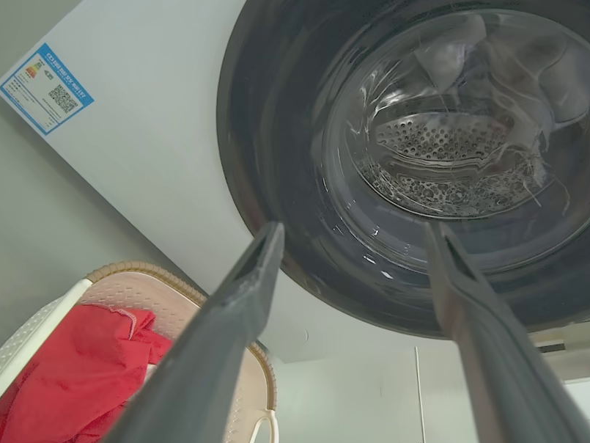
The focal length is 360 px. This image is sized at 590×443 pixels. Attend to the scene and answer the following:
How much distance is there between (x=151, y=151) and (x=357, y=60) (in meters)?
0.27

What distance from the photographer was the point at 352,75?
334mm

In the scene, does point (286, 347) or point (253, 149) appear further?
point (286, 347)

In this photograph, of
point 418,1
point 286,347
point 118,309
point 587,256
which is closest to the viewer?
point 418,1

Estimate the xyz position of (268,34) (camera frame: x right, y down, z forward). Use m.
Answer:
(-0.022, -0.159, 0.311)

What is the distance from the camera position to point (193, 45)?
1.184 feet

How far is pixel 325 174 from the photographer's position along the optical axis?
39.8cm

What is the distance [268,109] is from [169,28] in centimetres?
12.2

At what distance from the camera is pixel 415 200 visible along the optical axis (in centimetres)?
42.3

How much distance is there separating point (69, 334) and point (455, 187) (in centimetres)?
43.7

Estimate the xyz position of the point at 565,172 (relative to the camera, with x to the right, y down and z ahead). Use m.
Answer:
(0.277, -0.051, 0.328)

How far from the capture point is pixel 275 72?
1.087 ft

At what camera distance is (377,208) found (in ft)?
1.40

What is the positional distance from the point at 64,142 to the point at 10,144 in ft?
0.18

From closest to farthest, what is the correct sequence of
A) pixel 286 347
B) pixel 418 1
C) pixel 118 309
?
pixel 418 1 → pixel 118 309 → pixel 286 347

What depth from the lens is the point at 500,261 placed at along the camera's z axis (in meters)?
0.41

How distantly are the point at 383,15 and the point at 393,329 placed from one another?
0.38 meters

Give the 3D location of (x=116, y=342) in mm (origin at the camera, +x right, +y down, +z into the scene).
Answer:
(-185, 128, 406)

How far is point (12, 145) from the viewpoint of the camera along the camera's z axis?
18.43 inches

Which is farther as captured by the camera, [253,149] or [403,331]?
[403,331]

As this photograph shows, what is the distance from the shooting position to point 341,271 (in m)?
0.45

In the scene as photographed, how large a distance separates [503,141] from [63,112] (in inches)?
19.74
